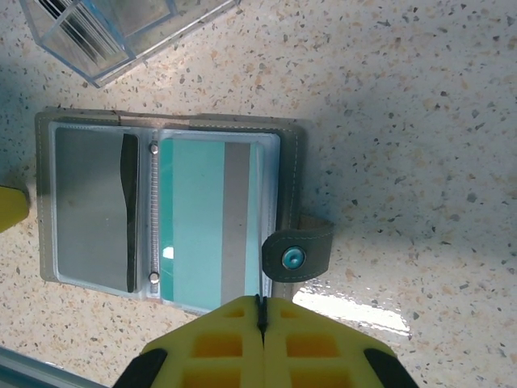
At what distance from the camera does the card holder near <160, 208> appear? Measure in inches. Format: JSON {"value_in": 6.4}
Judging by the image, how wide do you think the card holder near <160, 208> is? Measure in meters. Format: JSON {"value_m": 0.097}
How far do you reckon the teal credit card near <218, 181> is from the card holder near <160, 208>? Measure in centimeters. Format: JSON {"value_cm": 3.6}
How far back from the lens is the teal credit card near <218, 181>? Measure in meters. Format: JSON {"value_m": 0.150}
